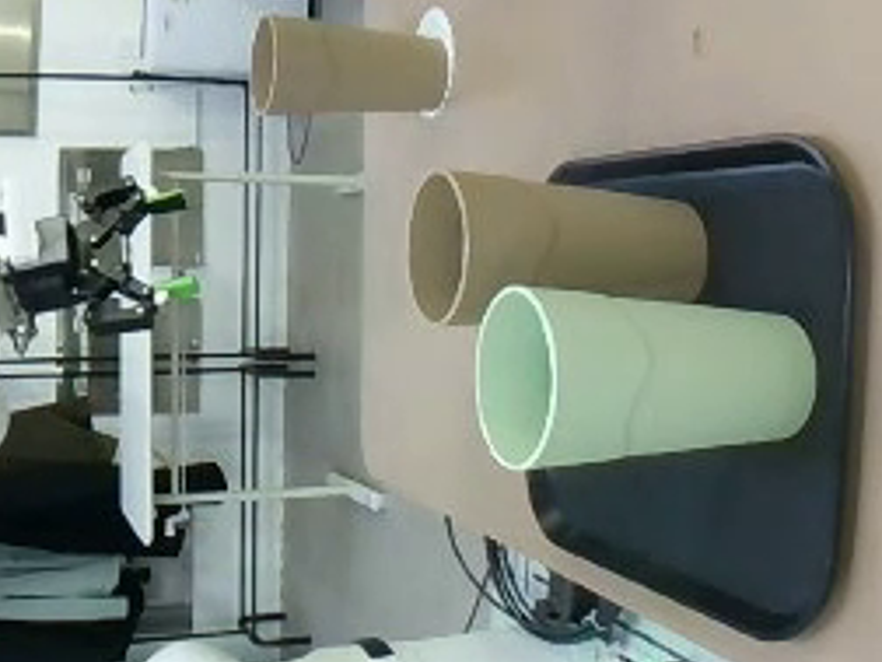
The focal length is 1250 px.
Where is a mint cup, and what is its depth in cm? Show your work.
Pixel: (586, 376)
Edges: (645, 302), (645, 453)
Span in pixels = 453 - 302 = 151 px
Real span ≈ 7.2 cm
Depth = focal length * real span / span in pixels = 1250 * 7.2 / 151 = 59.6 cm
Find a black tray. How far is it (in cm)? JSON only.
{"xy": [733, 530], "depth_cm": 67.9}
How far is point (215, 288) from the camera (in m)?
4.34
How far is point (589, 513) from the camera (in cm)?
84.1
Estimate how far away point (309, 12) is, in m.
4.27
